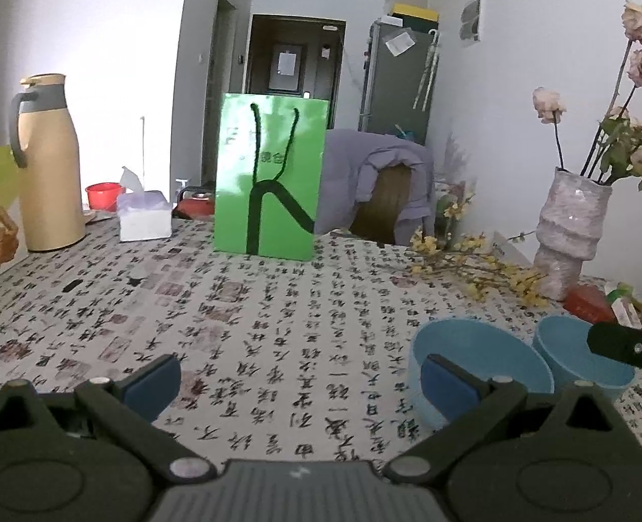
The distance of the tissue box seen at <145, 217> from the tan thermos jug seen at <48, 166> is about 0.21 m.
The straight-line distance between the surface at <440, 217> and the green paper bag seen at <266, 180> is 1.80 m.
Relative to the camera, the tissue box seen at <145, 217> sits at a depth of 0.65 m.
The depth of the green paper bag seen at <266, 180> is 0.62 m.
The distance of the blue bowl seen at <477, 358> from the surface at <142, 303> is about 0.43 m.
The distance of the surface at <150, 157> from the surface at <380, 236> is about 2.27 m.
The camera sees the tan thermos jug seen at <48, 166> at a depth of 0.52 m.
